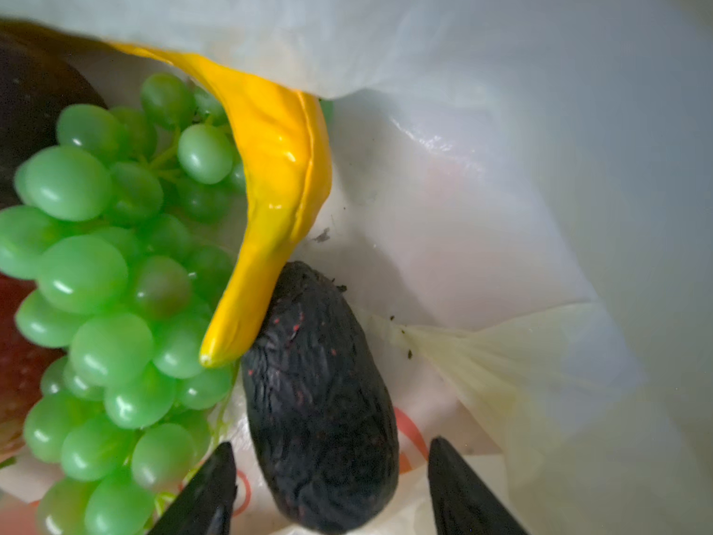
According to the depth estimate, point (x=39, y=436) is 8.9 cm from the camera.
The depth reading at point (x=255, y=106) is 8.1 cm.
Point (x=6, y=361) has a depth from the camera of 9.5 cm.
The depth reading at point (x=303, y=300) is 9.7 cm.
